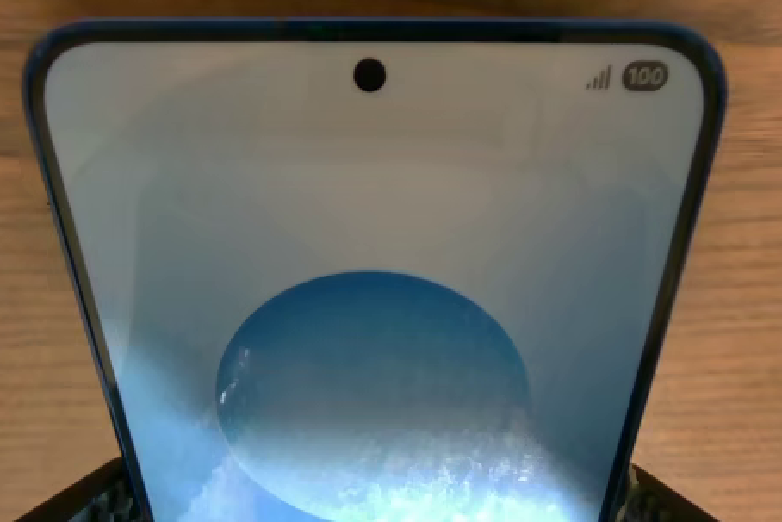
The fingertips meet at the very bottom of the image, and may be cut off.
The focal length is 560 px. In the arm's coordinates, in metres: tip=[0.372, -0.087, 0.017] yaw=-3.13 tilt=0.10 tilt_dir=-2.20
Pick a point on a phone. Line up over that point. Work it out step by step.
Phone: at (374, 202)
Going straight down, the gripper lands at: (376, 496)
Offset right in the image ~ -0.001 m
Offset up in the image ~ 0.053 m
Image right, in the arm's axes = (cos(yaw), sin(yaw)) = (cos(-3.13), sin(-3.13)) = (-1.000, -0.012)
Image up, in the arm's axes = (-sin(yaw), cos(yaw)) = (0.012, -1.000)
Move = offset right * image right + offset up * image up = -0.001 * (-1.000, -0.012) + 0.053 * (0.012, -1.000) = (0.002, -0.053) m
Goal = tip + move = (0.372, -0.087) + (0.002, -0.053) = (0.374, -0.140) m
Distance to move = sqrt(0.002**2 + (-0.053)**2) = 0.053 m
Lined up to begin with (within 0.02 m)? 0.053 >= 0.02, so no
